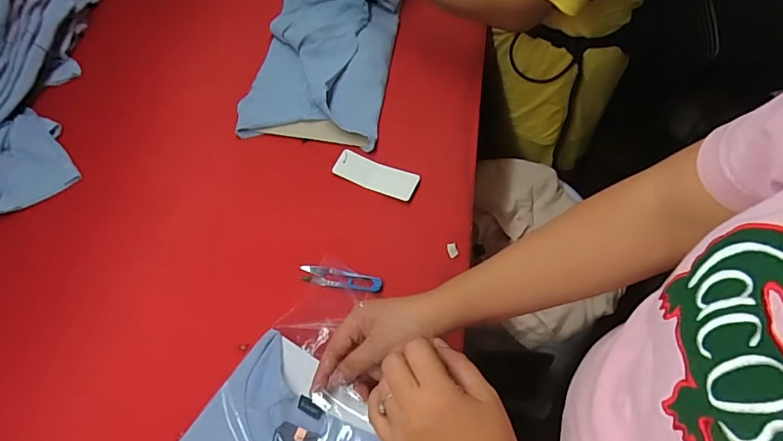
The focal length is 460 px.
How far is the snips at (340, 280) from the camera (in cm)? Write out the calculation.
Edges: (299, 269), (383, 281)
Physical span: about 10.6 cm
Apparent span = sqrt((383 - 299)^2 + (281 - 269)^2) = 85 px
Depth = focal length * physical span / apparent span = 460 * 10.6 / 85 = 57.4 cm
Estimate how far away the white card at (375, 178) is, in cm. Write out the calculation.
Edges: (335, 161), (415, 190)
Physical span: about 12.1 cm
Apparent span = sqrt((415 - 335)^2 + (190 - 161)^2) = 85 px
Depth = focal length * physical span / apparent span = 460 * 12.1 / 85 = 65.5 cm
